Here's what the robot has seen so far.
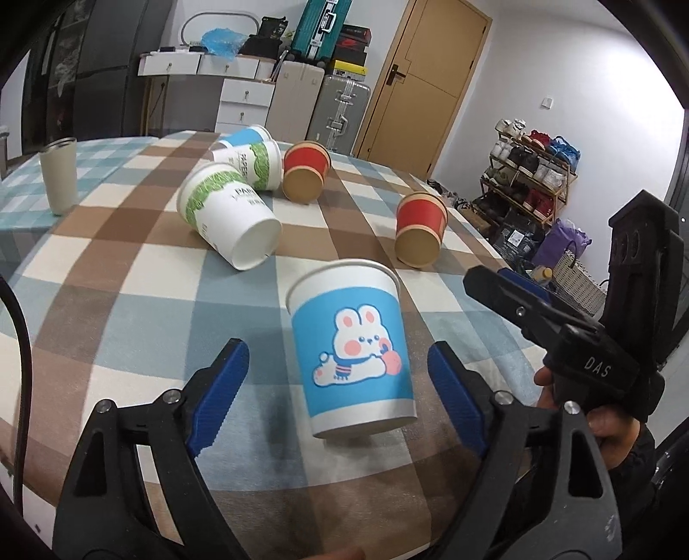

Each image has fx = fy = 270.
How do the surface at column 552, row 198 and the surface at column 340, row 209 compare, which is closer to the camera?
The surface at column 340, row 209 is nearer.

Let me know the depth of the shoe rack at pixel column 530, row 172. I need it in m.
Looks like 1.341 m.

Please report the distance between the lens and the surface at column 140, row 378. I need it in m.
Its depth is about 0.115 m.

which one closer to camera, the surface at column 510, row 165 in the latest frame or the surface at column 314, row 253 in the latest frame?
the surface at column 314, row 253 in the latest frame

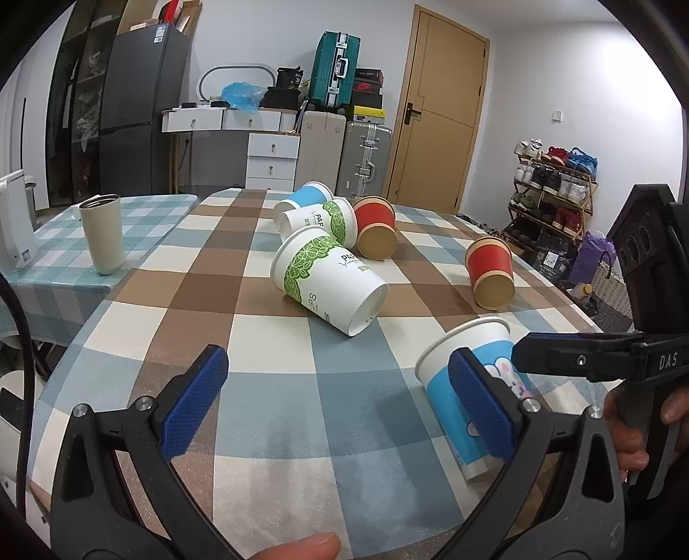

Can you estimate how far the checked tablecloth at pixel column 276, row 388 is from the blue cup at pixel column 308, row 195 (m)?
0.297 m or so.

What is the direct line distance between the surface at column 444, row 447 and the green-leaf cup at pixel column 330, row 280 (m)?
Looks like 0.147 m.

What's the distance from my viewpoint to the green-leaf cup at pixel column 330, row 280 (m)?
It's about 0.202 m away.

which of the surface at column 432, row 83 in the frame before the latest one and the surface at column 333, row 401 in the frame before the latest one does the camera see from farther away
The surface at column 432, row 83 in the frame before the latest one is deeper.

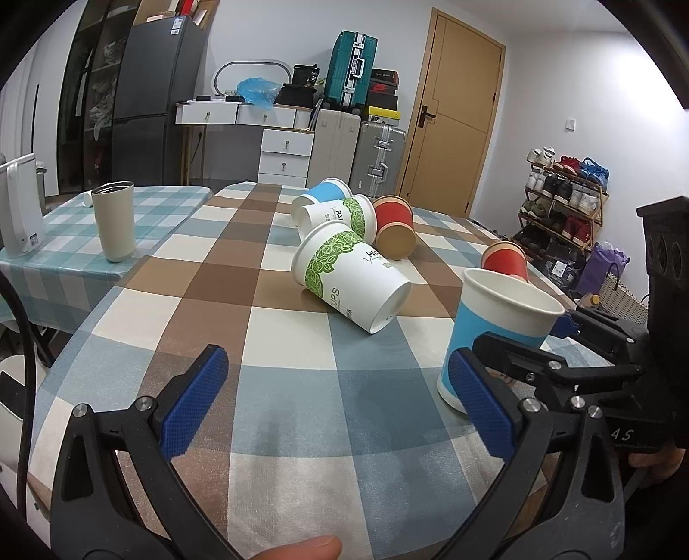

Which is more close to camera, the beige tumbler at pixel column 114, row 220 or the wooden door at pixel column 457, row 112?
The beige tumbler is closest.

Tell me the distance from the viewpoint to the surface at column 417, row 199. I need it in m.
It's roughly 2.486 m from the lens.

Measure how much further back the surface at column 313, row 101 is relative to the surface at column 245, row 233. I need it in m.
Close to 1.224 m.

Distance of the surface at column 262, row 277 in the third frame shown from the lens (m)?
Depth: 0.259 m.

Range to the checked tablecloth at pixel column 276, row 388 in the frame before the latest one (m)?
Close to 0.162 m.

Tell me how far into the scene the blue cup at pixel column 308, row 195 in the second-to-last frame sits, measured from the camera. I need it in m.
0.387 m or so.

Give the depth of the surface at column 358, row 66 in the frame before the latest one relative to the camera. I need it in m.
It's 1.798 m away.

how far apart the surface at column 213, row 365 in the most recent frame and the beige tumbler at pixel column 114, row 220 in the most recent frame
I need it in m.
0.411 m or so.

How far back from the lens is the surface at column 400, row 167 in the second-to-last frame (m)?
Depth: 2.350 m.

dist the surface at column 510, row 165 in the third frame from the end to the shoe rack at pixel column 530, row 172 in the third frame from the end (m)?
Looks like 0.173 m.

